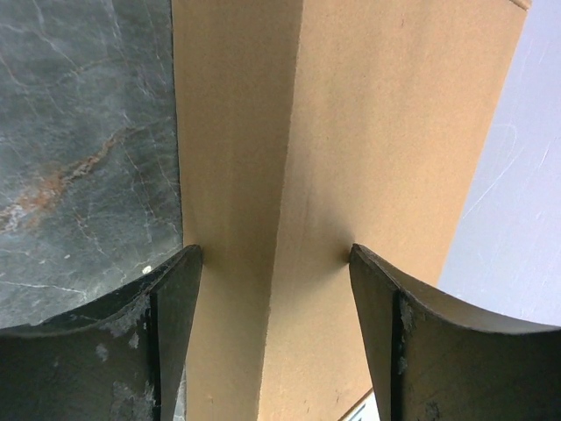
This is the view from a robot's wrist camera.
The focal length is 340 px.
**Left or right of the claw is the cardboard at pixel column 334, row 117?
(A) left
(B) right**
B

